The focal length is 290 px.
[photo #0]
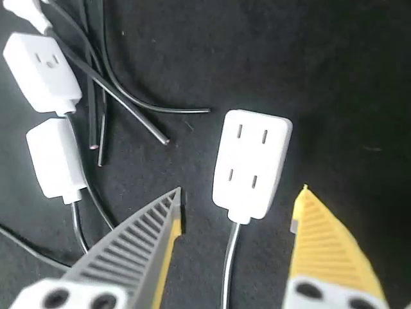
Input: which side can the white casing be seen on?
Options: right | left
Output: left
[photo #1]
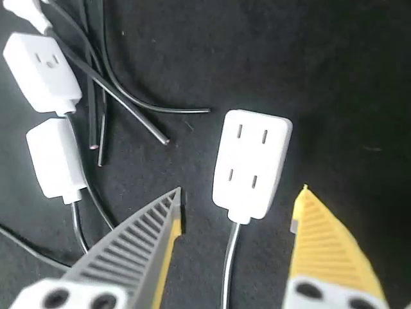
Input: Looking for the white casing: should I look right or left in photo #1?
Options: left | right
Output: left
